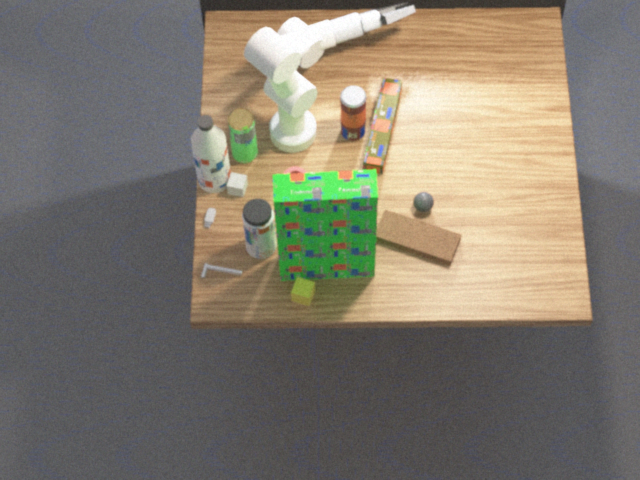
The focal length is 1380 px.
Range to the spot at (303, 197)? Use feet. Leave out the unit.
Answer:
8.2
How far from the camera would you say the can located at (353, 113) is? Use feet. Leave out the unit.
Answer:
9.2
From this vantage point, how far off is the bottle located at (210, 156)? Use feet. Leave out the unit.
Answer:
9.0
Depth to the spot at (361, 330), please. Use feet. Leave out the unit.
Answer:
11.2
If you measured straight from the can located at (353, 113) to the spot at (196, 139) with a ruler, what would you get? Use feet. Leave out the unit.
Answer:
1.1
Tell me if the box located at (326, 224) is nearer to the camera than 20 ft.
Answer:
Yes.
